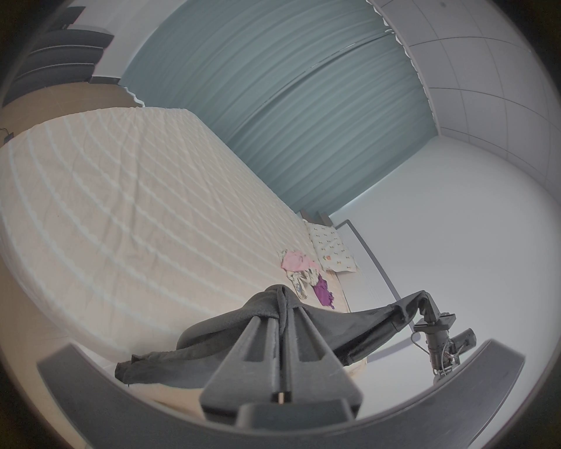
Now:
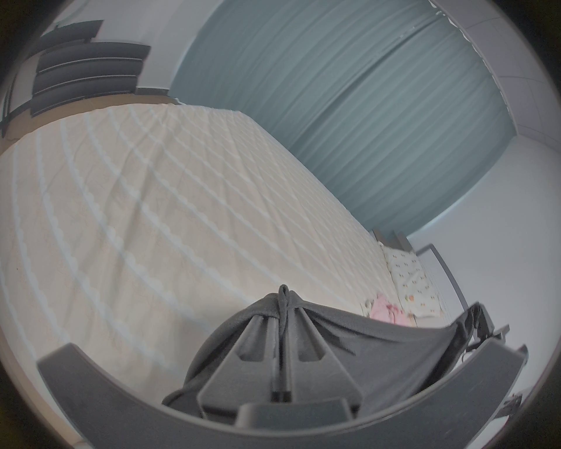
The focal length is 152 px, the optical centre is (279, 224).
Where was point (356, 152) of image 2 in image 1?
[283, 147]
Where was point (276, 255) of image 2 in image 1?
[214, 214]
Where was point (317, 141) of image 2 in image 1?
[251, 136]
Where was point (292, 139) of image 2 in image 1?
[229, 134]
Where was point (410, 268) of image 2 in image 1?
[329, 238]
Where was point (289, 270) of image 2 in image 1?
[223, 223]
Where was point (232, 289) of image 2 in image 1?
[191, 226]
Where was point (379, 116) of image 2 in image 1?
[305, 118]
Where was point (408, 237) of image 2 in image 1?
[330, 216]
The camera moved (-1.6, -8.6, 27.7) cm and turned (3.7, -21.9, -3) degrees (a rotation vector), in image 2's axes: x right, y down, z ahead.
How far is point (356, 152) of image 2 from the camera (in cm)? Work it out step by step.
In image 1: (283, 147)
Lens distortion: too large to triangulate
Depth ≈ 121.6 cm
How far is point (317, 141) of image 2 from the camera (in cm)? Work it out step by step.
In image 1: (251, 136)
Lens distortion: too large to triangulate
Depth ≈ 125.9 cm
